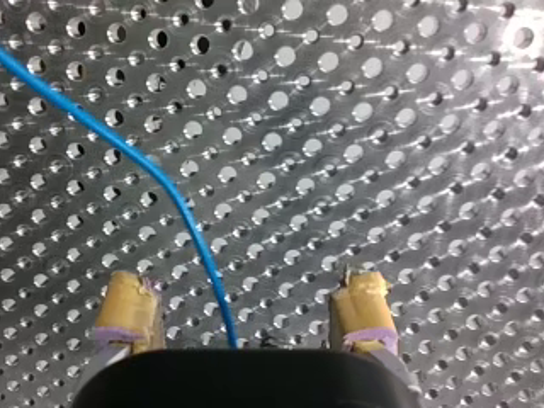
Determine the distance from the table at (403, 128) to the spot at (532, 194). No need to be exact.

0.07 meters.

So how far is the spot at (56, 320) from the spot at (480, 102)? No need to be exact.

0.26 meters.

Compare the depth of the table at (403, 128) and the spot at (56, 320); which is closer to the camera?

The table at (403, 128).

